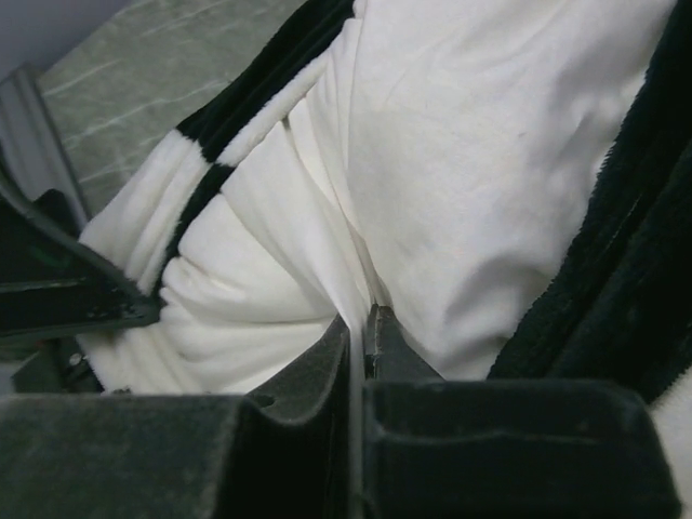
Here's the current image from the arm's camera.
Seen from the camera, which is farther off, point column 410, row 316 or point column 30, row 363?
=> Comparing point column 30, row 363 and point column 410, row 316, the more distant object is point column 30, row 363.
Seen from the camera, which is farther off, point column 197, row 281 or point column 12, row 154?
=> Comparing point column 12, row 154 and point column 197, row 281, the more distant object is point column 12, row 154.
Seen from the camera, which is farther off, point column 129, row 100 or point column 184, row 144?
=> Comparing point column 184, row 144 and point column 129, row 100, the more distant object is point column 129, row 100.
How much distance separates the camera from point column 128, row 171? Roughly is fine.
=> Point column 128, row 171 lies at roughly 49 centimetres from the camera.
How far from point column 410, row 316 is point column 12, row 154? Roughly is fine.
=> The segment joining point column 12, row 154 and point column 410, row 316 has a length of 59 centimetres.
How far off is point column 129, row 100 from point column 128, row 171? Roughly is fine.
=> A straight line from point column 128, row 171 to point column 129, row 100 would be 9 centimetres long.
